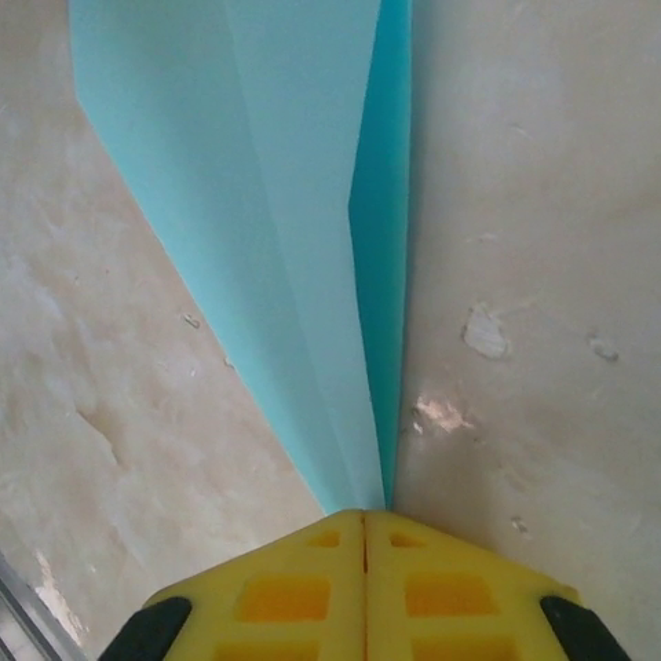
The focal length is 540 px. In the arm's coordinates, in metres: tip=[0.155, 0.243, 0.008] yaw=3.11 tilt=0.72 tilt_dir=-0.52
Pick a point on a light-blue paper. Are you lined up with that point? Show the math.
Light-blue paper: at (240, 113)
Spot straight below the gripper: (375, 535)
Offset right in the image: about -0.027 m
Offset up in the image: about 0.074 m
Image right, in the arm's axes = (cos(yaw), sin(yaw)) = (cos(3.11), sin(3.11)) = (-1.000, 0.032)
Image up, in the arm's axes = (-sin(yaw), cos(yaw)) = (-0.032, -1.000)
Move = offset right * image right + offset up * image up = -0.027 * (-1.000, 0.032) + 0.074 * (-0.032, -1.000) = (0.025, -0.075) m
Goal = tip + move = (0.155, 0.243) + (0.025, -0.075) = (0.180, 0.168) m
Length of the move = sqrt(0.025^2 + (-0.075)^2) = 0.079 m
Lined up (within 0.02 m)? 0.079 >= 0.02, so no
